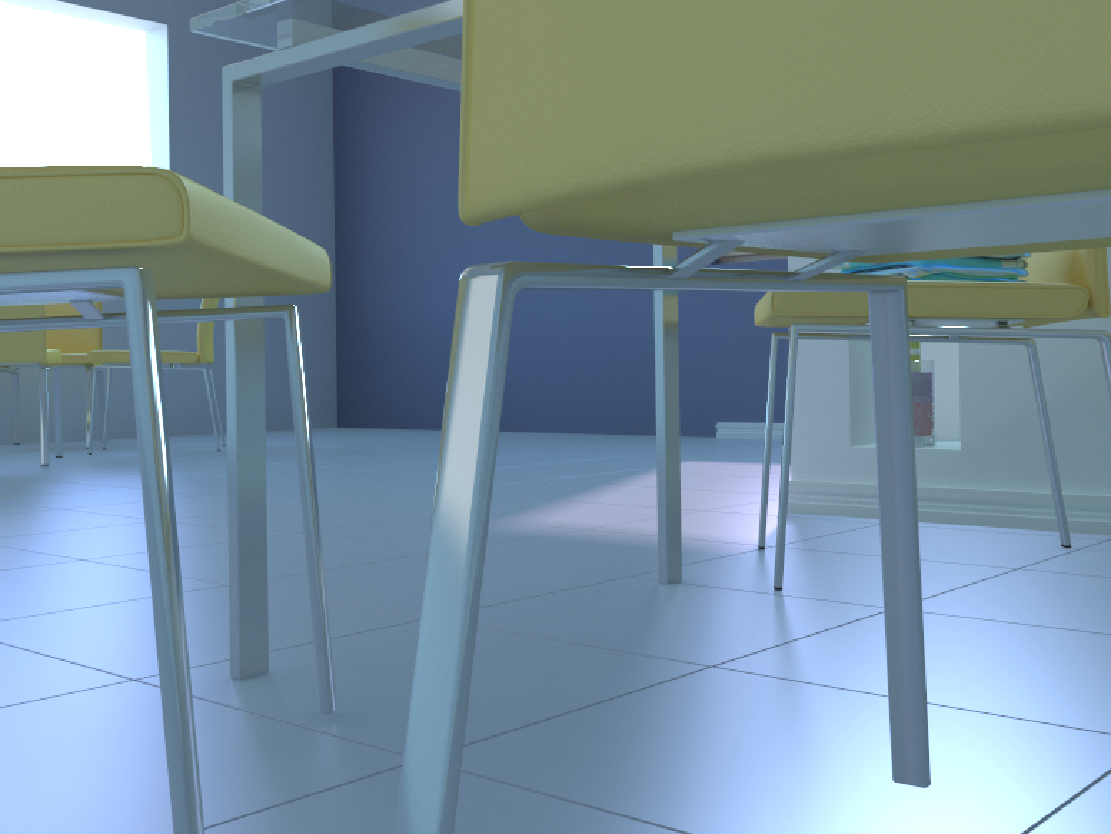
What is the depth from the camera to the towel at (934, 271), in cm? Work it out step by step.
Opposite edges: (841, 269), (1026, 269)
Actual size across the view ≈ 25.2 cm
Size in the image = 1026 − 841 = 185 px
Focal length ≈ 1270 px
Depth = focal length × actual size ÷ size in the image = 1270 × 25.2 ÷ 185 = 173.0 cm
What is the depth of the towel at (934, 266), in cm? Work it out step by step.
Opposite edges: (841, 267), (1027, 265)
Actual size across the view ≈ 25.3 cm
Size in the image = √((1027 − 841)² + (267 − 265)²) = 186 px
Depth = focal length × actual size ÷ size in the image = 1270 × 25.3 ÷ 186 = 172.7 cm
